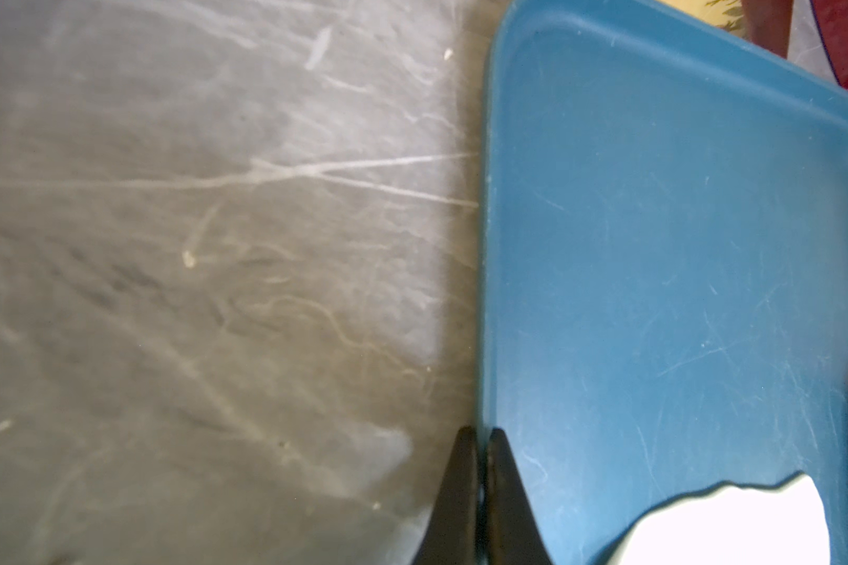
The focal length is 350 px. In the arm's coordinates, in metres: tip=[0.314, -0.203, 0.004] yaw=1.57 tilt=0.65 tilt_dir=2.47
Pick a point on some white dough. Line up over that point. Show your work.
White dough: pixel (750, 530)
Where the gripper would land: (473, 444)
Offset right in the picture ≈ 0.119 m
Offset up in the picture ≈ -0.055 m
Picture right, in the arm's axes = (cos(yaw), sin(yaw)) = (cos(1.57), sin(1.57)) = (0.001, 1.000)
Picture up, in the arm's axes = (-sin(yaw), cos(yaw)) = (-1.000, 0.001)
Move = offset right * picture right + offset up * picture up = 0.119 * (0.001, 1.000) + (-0.055) * (-1.000, 0.001) = (0.055, 0.119) m
New position = tip + move = (0.314, -0.203) + (0.055, 0.119) = (0.369, -0.084) m
Distance to move = sqrt(0.055^2 + 0.119^2) = 0.131 m
Lined up to begin with (within 0.02 m)? 0.131 >= 0.02, so no
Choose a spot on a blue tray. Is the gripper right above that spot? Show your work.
Blue tray: pixel (690, 322)
Where the gripper would land: (473, 444)
Offset right in the picture ≈ 0.090 m
Offset up in the picture ≈ 0.024 m
Picture right, in the arm's axes = (cos(yaw), sin(yaw)) = (cos(1.57), sin(1.57)) = (0.001, 1.000)
Picture up, in the arm's axes = (-sin(yaw), cos(yaw)) = (-1.000, 0.001)
Move = offset right * picture right + offset up * picture up = 0.090 * (0.001, 1.000) + 0.024 * (-1.000, 0.001) = (-0.024, 0.090) m
New position = tip + move = (0.314, -0.203) + (-0.024, 0.090) = (0.290, -0.113) m
Distance to move = sqrt((-0.024)^2 + 0.090^2) = 0.093 m
Lined up (within 0.02 m)? 0.093 >= 0.02, so no
